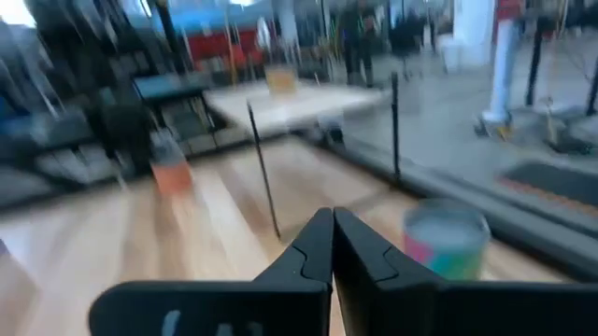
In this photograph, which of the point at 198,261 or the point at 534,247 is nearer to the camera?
the point at 534,247

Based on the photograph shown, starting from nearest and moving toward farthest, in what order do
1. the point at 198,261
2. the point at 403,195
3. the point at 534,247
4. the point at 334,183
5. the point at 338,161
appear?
the point at 534,247
the point at 198,261
the point at 403,195
the point at 334,183
the point at 338,161

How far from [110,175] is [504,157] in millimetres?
2462

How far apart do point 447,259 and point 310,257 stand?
192 millimetres

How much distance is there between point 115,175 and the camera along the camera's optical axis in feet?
2.138

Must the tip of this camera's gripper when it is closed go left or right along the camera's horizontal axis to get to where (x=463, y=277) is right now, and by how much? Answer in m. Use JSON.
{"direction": "right", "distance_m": 0.111}

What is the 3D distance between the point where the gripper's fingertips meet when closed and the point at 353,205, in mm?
343

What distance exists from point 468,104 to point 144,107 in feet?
12.316

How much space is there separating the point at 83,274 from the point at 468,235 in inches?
17.36

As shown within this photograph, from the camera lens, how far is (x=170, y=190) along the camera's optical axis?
0.577m

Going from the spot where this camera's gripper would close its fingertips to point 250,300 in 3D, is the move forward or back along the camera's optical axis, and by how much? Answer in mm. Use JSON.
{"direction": "back", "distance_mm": 74}

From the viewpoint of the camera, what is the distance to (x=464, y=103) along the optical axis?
3610 millimetres

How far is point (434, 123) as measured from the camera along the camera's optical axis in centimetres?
313.8

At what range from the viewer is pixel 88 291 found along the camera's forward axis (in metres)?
0.353

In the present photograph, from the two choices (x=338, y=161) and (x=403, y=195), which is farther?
(x=338, y=161)

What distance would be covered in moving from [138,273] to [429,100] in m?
4.092

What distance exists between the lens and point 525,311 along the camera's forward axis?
0.036 meters

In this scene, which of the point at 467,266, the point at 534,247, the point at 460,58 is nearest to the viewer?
the point at 467,266

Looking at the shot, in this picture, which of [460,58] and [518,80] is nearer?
[518,80]

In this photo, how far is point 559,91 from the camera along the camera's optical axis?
3003mm

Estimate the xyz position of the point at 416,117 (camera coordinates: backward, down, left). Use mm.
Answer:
(-3416, -593, -1255)

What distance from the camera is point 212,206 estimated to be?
501 millimetres

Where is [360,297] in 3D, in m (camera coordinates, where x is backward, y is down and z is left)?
(-0.071, 0.030, -0.013)

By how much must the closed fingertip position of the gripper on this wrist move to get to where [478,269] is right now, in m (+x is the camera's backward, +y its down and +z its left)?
(-0.125, 0.059, -0.125)

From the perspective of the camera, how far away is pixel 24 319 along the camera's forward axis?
32.6 centimetres

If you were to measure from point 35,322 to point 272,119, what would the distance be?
1.107 feet

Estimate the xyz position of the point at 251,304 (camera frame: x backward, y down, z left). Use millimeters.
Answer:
(-35, 16, 6)
